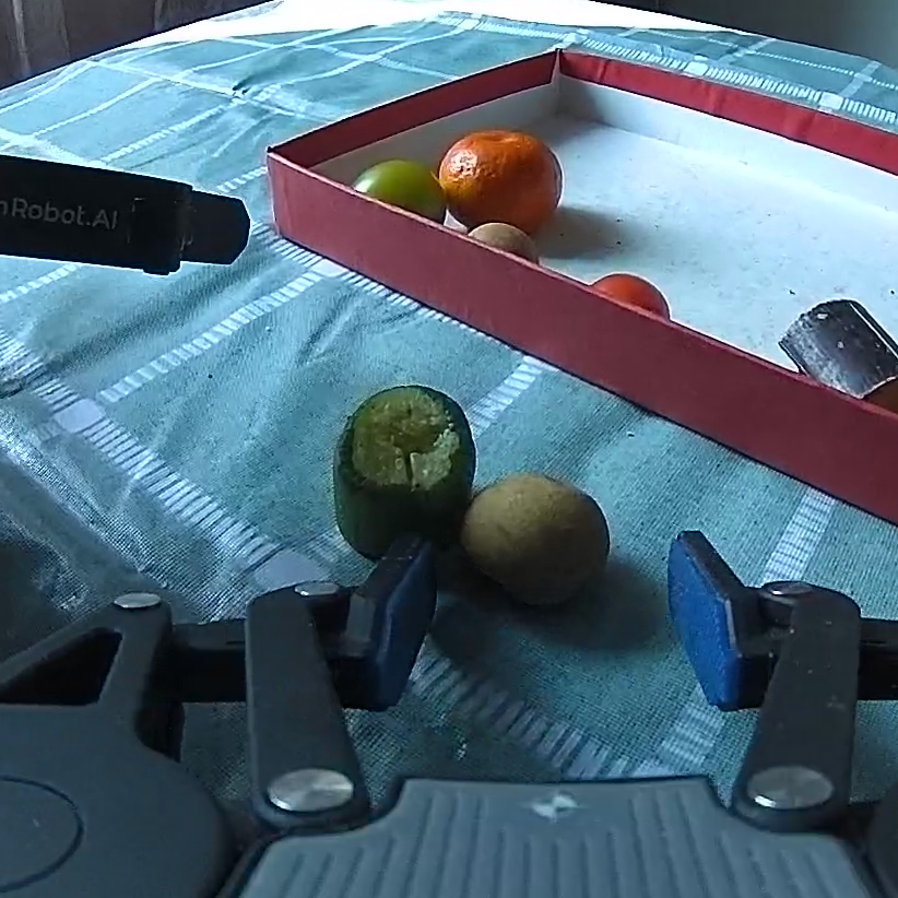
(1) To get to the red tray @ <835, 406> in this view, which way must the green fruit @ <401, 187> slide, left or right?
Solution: Right.
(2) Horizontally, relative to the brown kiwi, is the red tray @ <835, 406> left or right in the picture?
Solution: Right.
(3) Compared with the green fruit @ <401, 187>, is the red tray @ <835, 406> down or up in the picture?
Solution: Down.
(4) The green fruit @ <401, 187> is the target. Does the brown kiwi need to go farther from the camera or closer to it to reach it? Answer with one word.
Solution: Farther.
